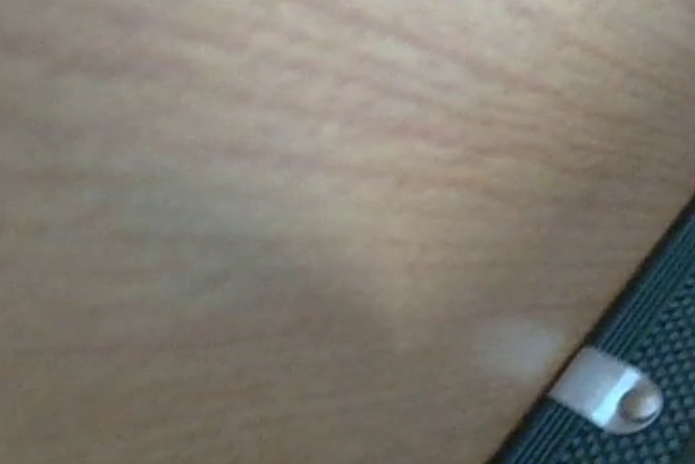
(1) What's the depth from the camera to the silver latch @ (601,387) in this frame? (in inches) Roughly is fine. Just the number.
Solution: 5
